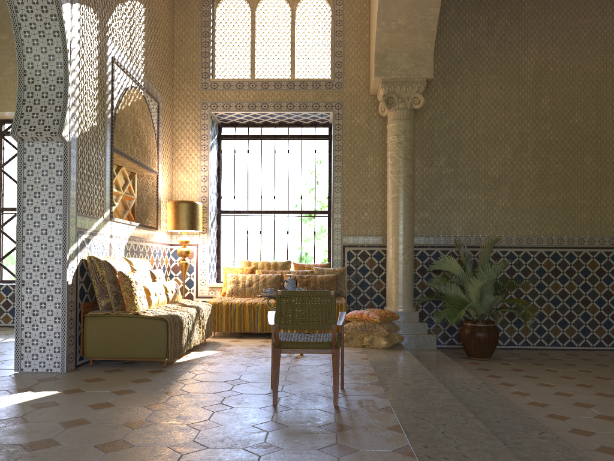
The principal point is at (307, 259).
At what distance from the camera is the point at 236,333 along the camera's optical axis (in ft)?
37.6

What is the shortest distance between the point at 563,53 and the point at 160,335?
1065 centimetres

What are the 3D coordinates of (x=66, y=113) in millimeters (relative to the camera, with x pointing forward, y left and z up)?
(7063, 3203, 1946)

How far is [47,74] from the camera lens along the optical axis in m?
7.15

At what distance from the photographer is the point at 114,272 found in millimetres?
7731

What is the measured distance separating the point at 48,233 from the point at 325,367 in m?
4.22

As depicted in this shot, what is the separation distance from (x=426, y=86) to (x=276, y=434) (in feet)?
28.4

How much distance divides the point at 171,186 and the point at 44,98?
5039 mm

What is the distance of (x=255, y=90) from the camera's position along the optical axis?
12.1 metres

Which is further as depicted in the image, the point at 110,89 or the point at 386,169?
the point at 386,169

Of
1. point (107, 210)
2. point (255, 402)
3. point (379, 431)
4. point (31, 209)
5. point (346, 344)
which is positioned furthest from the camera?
point (346, 344)

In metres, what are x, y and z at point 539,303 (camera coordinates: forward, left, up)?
(11.88, -5.20, -0.97)

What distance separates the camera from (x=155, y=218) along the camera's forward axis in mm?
11006

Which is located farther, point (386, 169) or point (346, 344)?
point (386, 169)

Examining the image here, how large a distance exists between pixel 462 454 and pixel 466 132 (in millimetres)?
9265

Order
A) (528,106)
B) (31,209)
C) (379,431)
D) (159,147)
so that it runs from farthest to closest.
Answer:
(528,106)
(159,147)
(31,209)
(379,431)

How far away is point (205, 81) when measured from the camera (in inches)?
479

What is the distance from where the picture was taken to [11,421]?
4916mm

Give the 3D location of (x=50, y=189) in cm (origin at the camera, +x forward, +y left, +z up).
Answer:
(715, 346, 94)

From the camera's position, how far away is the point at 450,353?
11244mm

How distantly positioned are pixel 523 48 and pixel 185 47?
25.1ft

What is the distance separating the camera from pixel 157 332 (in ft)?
24.5

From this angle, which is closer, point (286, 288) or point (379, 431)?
point (379, 431)
